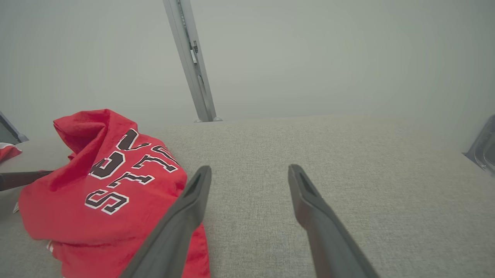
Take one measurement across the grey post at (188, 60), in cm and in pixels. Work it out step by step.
Actual size ≈ 7.3 cm
Edges: (181, 63), (202, 57)
Size in the image = √((202 − 181)² + (63 − 57)²) = 22 px
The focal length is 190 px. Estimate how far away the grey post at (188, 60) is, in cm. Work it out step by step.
Distance = focal length × actual size ÷ size in the image = 190 × 7.3 ÷ 22 = 63.0 cm
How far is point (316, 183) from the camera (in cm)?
23.8
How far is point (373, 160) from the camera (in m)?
0.266
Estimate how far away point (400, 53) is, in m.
0.529
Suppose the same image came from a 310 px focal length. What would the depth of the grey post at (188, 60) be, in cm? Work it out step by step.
Distance = focal length × actual size ÷ size in the image = 310 × 7.3 ÷ 22 = 102.9 cm
